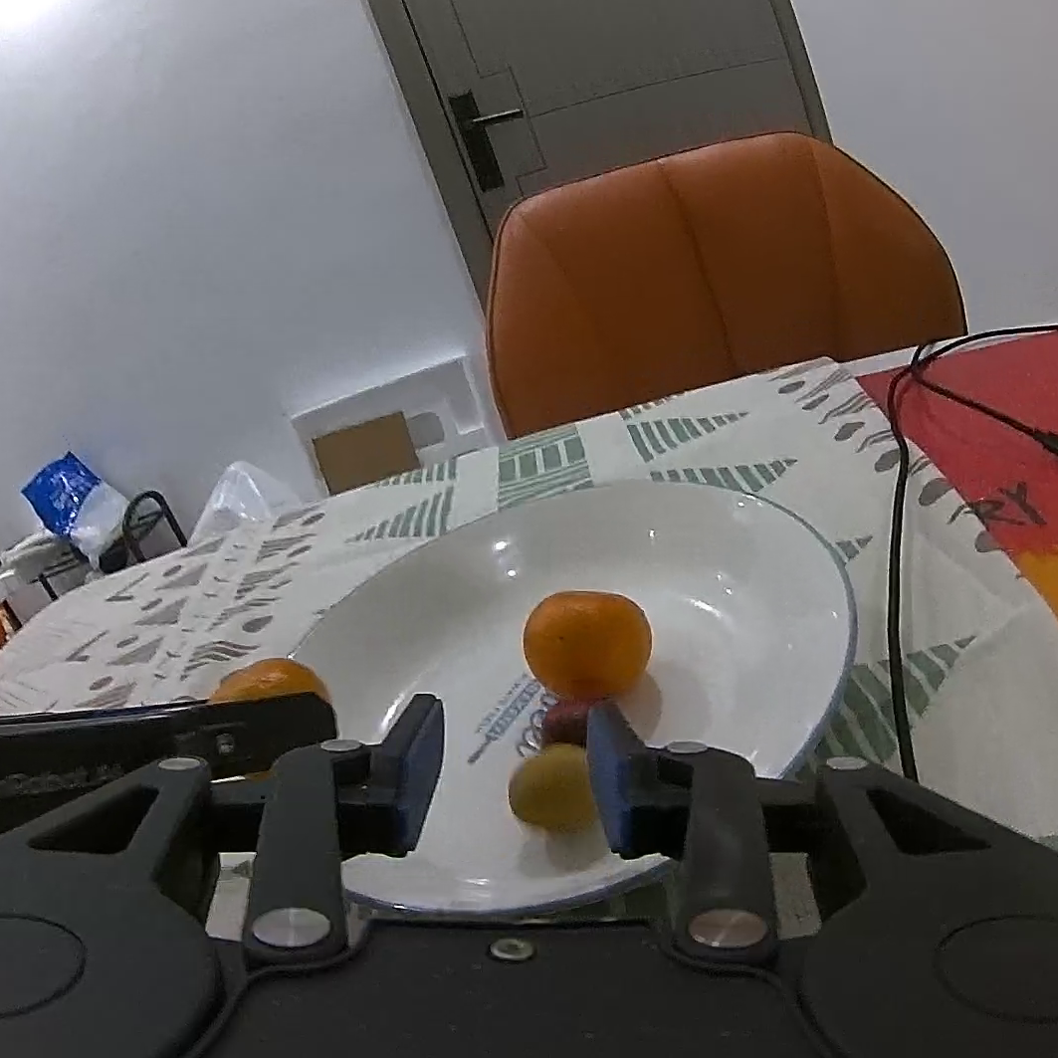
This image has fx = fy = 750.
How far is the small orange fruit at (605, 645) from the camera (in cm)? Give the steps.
Physical size ≈ 4.3 cm
Edges: (524, 645), (651, 645)
Apparent size = 651 − 524 = 127 px
Depth = focal length × physical size / apparent size = 750 × 4.3 / 127 = 25.4 cm
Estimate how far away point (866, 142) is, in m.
1.240
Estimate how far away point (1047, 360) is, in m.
0.370
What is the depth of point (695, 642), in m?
0.256
